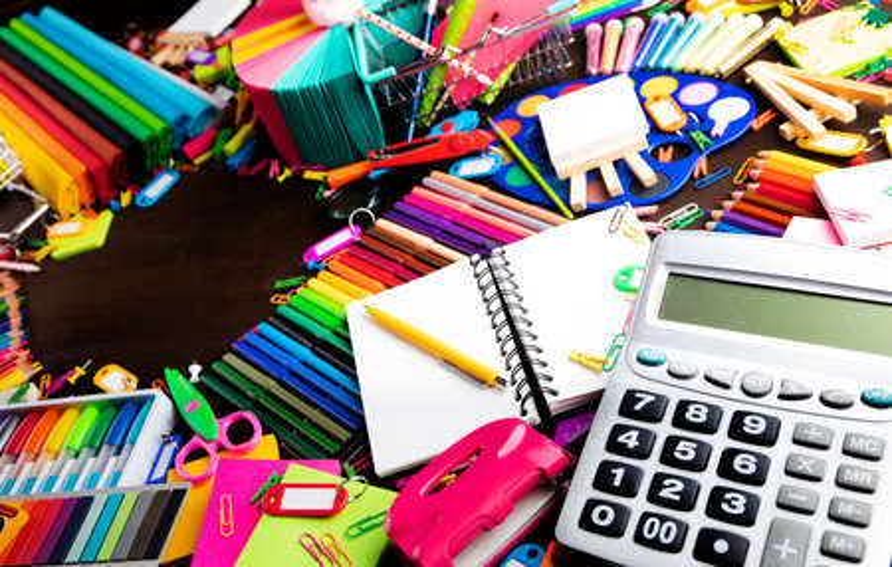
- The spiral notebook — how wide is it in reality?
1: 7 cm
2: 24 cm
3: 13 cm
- 3
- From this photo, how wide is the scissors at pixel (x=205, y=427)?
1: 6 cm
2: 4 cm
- 1
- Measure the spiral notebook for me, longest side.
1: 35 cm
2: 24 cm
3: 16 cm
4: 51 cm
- 2
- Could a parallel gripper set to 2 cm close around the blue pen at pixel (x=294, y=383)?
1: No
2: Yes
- 2
